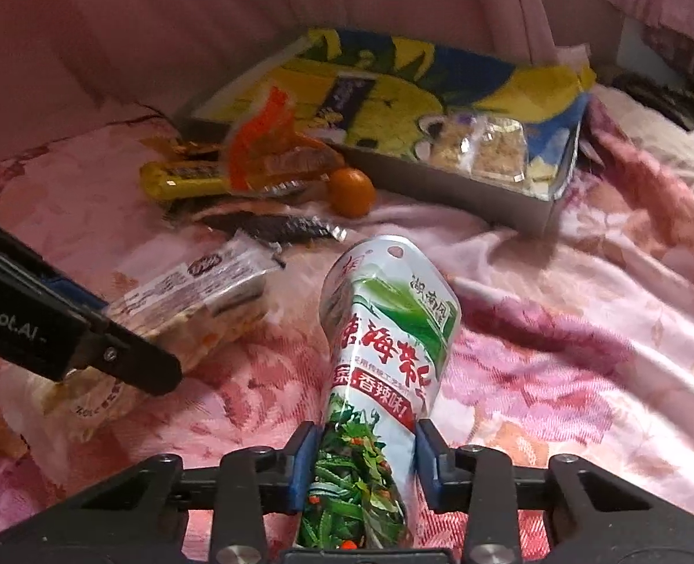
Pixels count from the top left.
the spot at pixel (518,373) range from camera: 208 millimetres
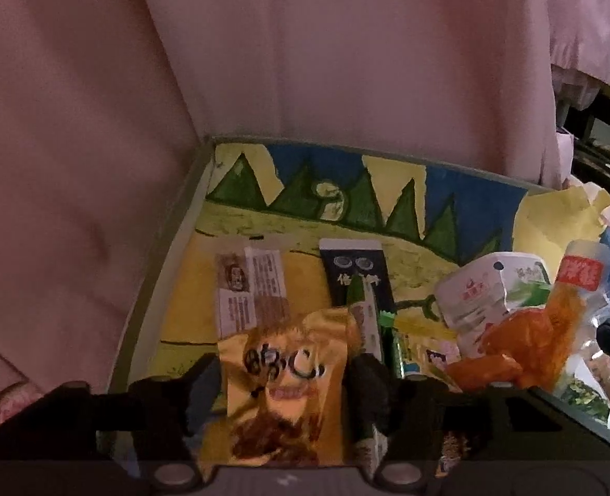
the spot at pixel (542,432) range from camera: 62 millimetres
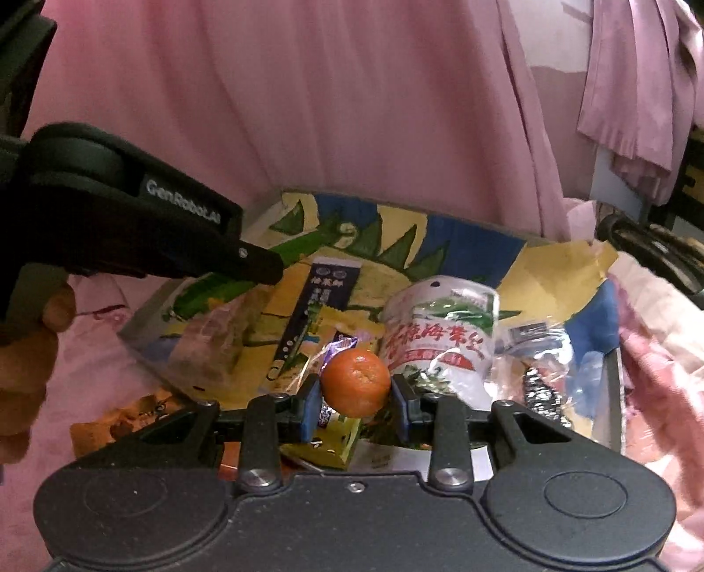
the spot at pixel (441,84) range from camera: 258 millimetres
